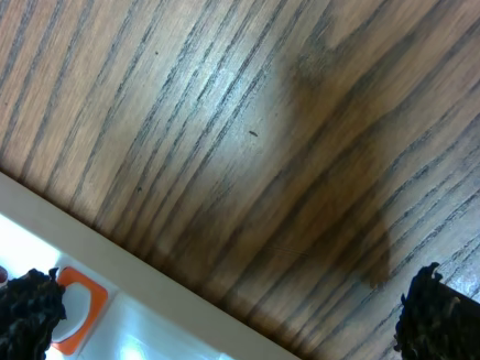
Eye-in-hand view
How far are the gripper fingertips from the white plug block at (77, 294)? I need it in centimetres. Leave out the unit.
4.7
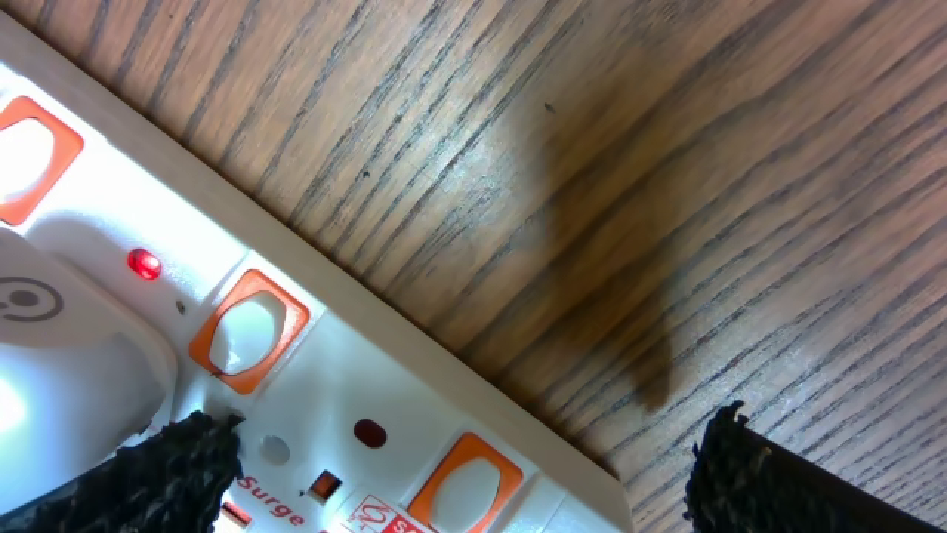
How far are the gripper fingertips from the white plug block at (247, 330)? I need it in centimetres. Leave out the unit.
4.9
